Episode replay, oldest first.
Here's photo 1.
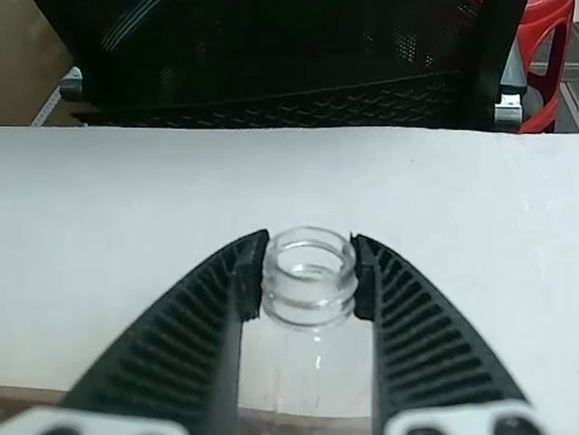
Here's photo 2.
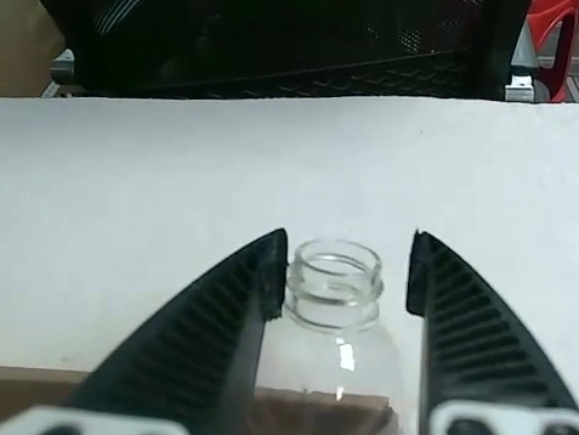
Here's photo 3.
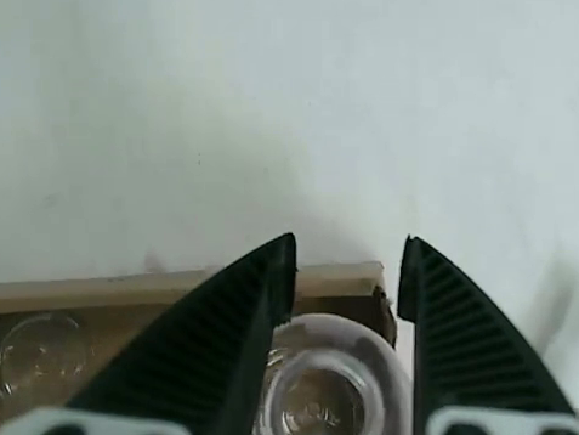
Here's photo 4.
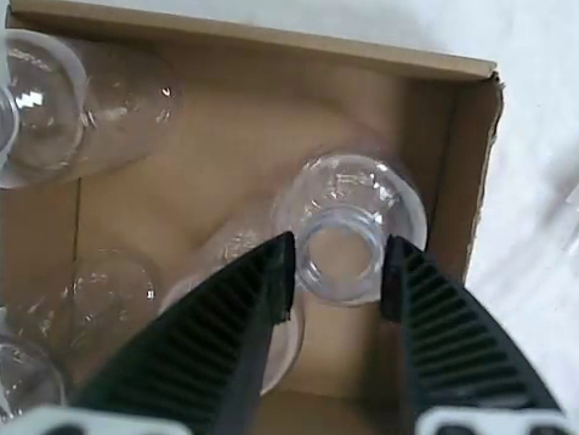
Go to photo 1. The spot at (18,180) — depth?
Approximately 0.388 meters.

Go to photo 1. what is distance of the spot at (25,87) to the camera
Approximately 1.381 meters.

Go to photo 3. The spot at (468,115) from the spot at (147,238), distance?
Approximately 0.132 meters.

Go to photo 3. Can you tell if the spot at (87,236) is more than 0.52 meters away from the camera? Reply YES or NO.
NO.

